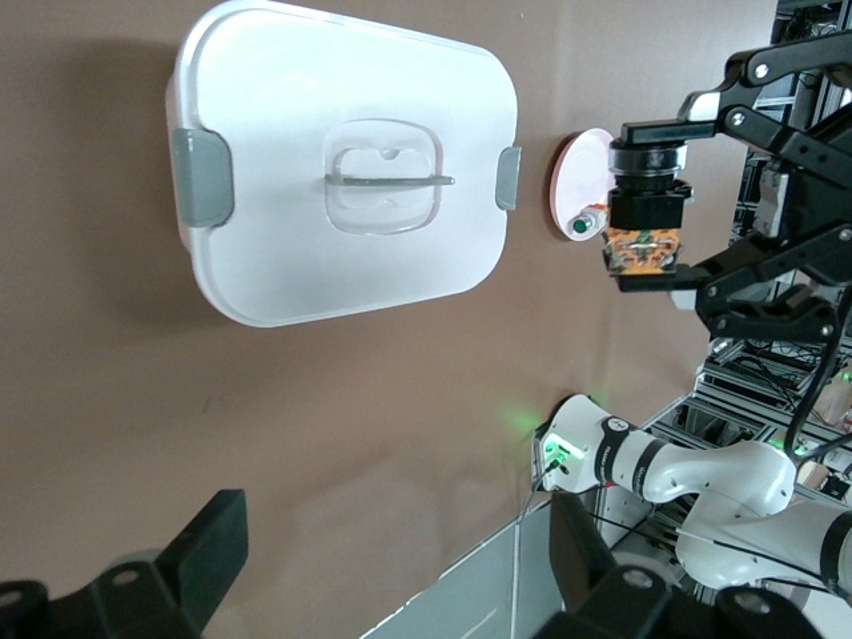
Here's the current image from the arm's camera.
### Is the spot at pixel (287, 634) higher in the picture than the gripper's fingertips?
no

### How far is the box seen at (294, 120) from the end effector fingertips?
0.322 metres

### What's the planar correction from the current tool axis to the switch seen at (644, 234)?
0.151 metres right, 0.106 metres up

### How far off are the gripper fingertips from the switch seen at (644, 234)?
0.261 metres

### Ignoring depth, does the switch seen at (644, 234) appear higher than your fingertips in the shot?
yes

